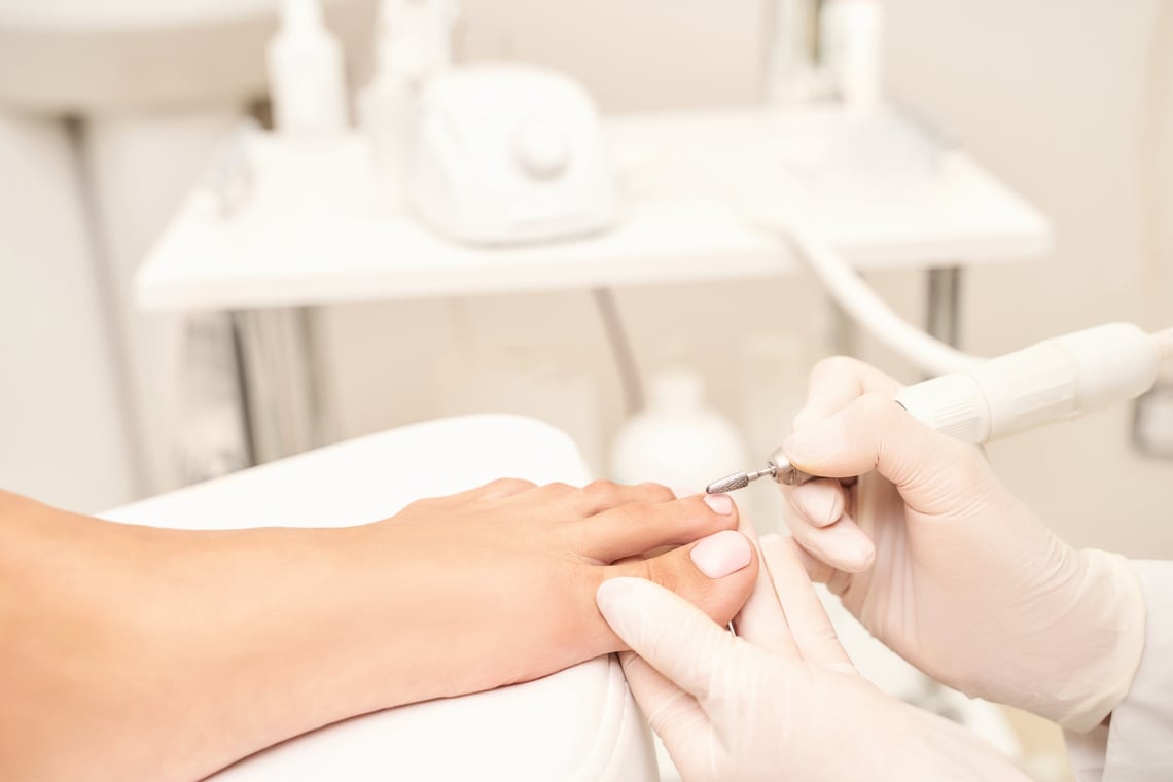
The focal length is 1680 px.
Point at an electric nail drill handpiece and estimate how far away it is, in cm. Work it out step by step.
Location: (1019, 391)
Endpoints: (705, 489), (1170, 345)
Apparent size = √((1170 - 705)² + (489 - 345)²) = 487 px
Real size ≈ 16.6 cm
Depth = focal length · real size / apparent size = 1680 · 16.6 / 487 = 57.3 cm
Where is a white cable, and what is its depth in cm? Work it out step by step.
Location: (873, 306)
Endpoints: (770, 226), (955, 369)
Apparent size = √((955 - 770)² + (369 - 226)²) = 234 px
Real size ≈ 10.6 cm
Depth = focal length · real size / apparent size = 1680 · 10.6 / 234 = 76.1 cm
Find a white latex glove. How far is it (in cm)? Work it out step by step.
Location: (955, 558)
Endpoints: (796, 418), (1116, 703)
Apparent size = √((1116 - 796)² + (703 - 418)²) = 429 px
Real size ≈ 15.2 cm
Depth = focal length · real size / apparent size = 1680 · 15.2 / 429 = 59.5 cm
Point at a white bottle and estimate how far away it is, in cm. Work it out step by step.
Location: (676, 437)
Endpoints: (611, 460), (727, 420)
Apparent size = √((727 - 611)² + (460 - 420)²) = 123 px
Real size ≈ 6.8 cm
Depth = focal length · real size / apparent size = 1680 · 6.8 / 123 = 92.9 cm
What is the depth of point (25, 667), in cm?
53.0
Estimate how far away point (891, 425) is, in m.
0.57
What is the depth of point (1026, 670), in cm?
60.6
